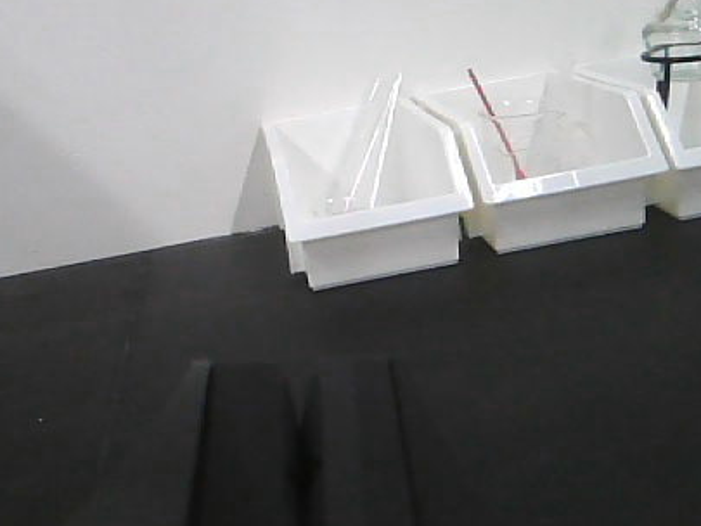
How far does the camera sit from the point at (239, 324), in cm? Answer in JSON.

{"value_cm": 67.8}

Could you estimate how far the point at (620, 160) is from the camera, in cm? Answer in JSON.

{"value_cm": 74.9}

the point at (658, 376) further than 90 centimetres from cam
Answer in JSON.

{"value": false}

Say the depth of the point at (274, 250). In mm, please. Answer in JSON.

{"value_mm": 830}

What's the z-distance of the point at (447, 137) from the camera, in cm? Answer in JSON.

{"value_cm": 71.2}

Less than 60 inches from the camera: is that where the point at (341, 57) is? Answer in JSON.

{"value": true}

